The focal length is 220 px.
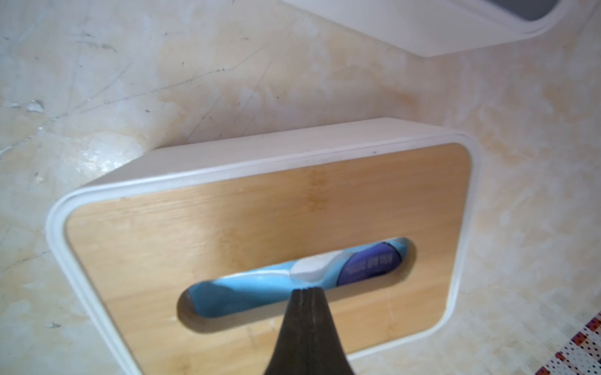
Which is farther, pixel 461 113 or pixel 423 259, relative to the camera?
pixel 461 113

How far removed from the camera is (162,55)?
4.48 inches

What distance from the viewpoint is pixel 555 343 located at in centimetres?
30.8

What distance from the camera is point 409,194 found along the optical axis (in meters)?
0.098

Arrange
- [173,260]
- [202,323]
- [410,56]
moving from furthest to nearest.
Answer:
[410,56], [202,323], [173,260]

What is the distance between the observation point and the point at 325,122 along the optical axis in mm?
141

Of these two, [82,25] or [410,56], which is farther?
[410,56]

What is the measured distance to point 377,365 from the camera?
24.7 centimetres

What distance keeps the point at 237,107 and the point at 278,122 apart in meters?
0.025

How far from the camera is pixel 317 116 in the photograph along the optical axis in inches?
5.47

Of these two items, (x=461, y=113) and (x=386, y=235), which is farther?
(x=461, y=113)

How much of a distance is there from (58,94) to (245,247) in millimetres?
122

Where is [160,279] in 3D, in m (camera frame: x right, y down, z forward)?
(-0.057, 0.035, 0.091)

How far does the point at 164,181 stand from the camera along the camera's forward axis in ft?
0.258

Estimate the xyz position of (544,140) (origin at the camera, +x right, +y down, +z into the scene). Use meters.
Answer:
(0.206, -0.037, 0.178)

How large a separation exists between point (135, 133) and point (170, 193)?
0.071 meters

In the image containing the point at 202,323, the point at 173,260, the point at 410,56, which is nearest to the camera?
the point at 173,260

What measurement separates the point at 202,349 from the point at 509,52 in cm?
25.4

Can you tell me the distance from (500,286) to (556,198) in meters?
0.101

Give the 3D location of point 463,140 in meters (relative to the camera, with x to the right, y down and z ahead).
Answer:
(0.072, -0.019, 0.095)

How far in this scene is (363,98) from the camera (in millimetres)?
140

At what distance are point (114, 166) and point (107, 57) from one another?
54 millimetres

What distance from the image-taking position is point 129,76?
0.115 metres
